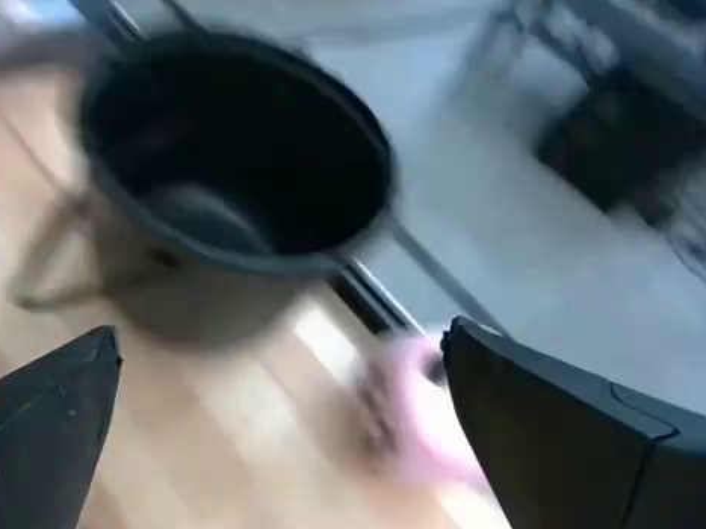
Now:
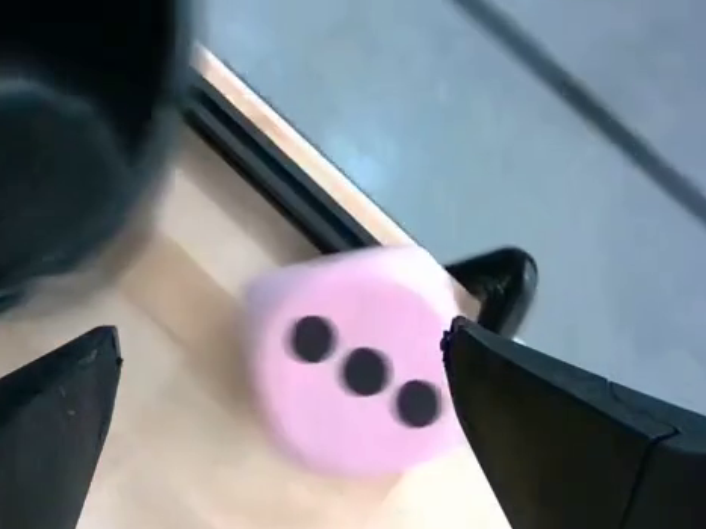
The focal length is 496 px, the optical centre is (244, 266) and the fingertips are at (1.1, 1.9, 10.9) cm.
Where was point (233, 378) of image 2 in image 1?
[339, 439]
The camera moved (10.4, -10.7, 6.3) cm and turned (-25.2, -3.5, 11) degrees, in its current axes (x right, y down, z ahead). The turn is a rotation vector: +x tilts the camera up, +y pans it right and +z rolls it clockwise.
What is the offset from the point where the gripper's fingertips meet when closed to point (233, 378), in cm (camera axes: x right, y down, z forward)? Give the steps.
Same point in image 1: (339, 439)
Lens distortion: small
Corrected for the turn = (339, 439) rotated by (25.2, 3.5, -11) degrees = (376, 193)
Disparity in y = 193 − 378 = -185 px
Pixels from centre = 193 − 266 = -73 px
Depth = (focal length × move down − pixels from centre × move ahead) / disparity = (496 × (-10.7) − (-73) × 6.3) / (-185) = (-5307.2 − (-459.9)) / (-185) = -4847.3 / (-185) = 26.2 cm
Right of the camera = (x − centre x) × depth / focal length = (233 − 244) × 26.2 / 496 = -0.6 cm
Down from the camera = (y − centre y) × depth / focal length = (378 − 266) × 26.2 / 496 = 5.9 cm
Offset = (right, down, depth) − fingertips = (-0.6, 5.9, 26.2) − (1.1, 1.9, 10.9) = (-1.7, 4.0, 15.3) cm
Between the fingers? no
